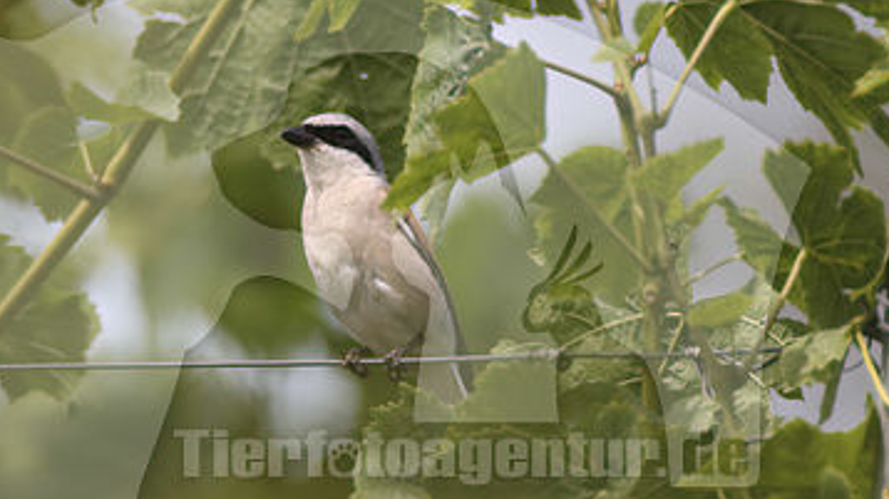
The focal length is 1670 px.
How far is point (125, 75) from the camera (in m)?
0.922
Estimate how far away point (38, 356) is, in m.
0.938
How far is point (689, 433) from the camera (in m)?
0.860
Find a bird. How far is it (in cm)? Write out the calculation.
Location: (373, 254)
Endpoints: (309, 117), (448, 403)
Size in the image = sqrt((448 - 309)^2 + (403 - 117)^2) = 318 px
Actual size ≈ 17.0 cm
Depth = focal length * actual size / size in the image = 1670 * 17.0 / 318 = 89.3 cm
